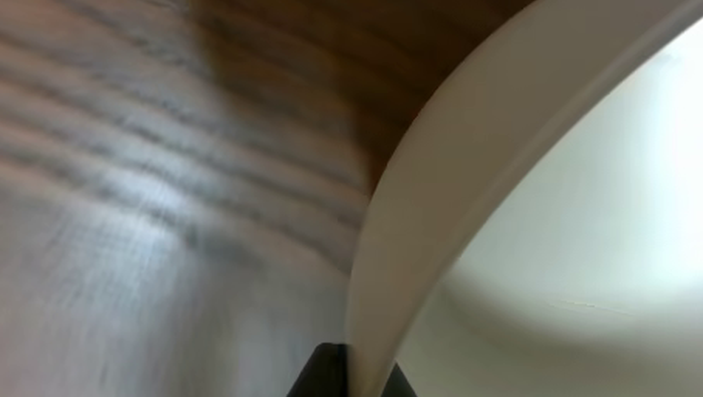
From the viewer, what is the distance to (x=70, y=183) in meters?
0.132

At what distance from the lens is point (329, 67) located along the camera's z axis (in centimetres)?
13.3

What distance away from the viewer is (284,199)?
0.484 feet

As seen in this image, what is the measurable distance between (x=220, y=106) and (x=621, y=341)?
14.7 cm

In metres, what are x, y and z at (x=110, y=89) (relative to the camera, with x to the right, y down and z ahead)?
(-0.060, -0.027, 0.124)

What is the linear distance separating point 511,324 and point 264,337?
0.266 feet

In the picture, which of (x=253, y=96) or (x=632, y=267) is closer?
(x=253, y=96)

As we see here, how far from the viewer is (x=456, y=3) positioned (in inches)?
5.23

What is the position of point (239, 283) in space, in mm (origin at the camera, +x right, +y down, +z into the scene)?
(-35, 26, 157)

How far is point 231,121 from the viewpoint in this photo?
134 mm

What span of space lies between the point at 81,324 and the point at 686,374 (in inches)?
7.44

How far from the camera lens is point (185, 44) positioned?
0.403 feet

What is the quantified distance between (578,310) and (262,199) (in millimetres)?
109

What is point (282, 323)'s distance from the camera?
0.550 feet

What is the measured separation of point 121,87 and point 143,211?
0.035 metres

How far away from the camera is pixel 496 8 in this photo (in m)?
0.136

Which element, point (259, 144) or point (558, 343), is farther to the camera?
point (558, 343)

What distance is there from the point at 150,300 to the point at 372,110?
0.088m

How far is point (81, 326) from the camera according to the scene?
152 millimetres

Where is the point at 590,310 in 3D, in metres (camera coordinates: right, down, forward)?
(0.078, 0.037, 0.167)

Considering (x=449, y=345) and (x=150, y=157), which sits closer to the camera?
(x=150, y=157)
